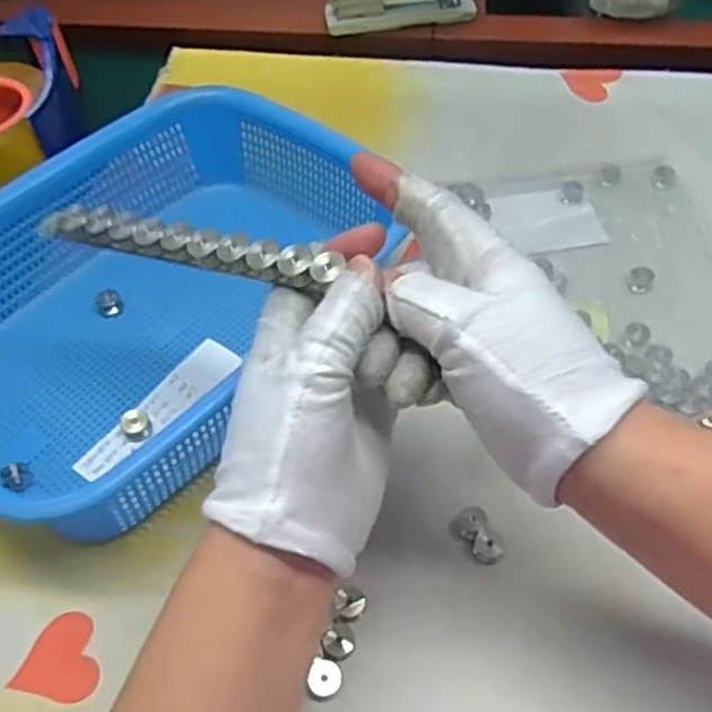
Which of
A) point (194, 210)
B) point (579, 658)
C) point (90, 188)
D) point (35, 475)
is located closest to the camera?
point (579, 658)

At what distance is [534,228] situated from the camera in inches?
20.07

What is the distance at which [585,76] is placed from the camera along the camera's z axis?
24.03 inches

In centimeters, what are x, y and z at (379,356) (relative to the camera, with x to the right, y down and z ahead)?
(0.9, 0.0, 27.8)

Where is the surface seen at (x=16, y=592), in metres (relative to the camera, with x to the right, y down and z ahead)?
(-0.164, 0.114, 0.368)

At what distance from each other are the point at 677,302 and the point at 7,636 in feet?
1.35

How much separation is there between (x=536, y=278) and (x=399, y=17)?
1.443 feet

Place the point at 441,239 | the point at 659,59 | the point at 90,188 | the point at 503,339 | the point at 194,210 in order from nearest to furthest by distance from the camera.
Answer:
the point at 503,339 < the point at 441,239 < the point at 90,188 < the point at 194,210 < the point at 659,59

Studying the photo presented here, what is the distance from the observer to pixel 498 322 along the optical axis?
0.25 m

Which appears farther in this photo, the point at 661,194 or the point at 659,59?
the point at 659,59

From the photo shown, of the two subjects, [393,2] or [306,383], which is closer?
[306,383]

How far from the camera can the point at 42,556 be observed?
0.38 metres

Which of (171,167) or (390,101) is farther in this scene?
(390,101)

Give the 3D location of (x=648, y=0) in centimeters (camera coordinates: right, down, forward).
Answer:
(24.2, -29.4, 61.6)

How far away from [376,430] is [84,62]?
0.48 m

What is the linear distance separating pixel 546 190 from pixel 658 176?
0.262 ft

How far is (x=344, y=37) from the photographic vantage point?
63.1cm

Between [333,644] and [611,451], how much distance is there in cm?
17.5

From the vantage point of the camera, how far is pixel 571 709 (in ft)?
1.09

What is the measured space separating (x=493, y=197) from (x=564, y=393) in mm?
318

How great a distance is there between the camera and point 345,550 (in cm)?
26.8

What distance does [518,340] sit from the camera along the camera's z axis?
9.56 inches

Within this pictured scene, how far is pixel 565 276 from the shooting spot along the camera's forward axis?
1.574 feet
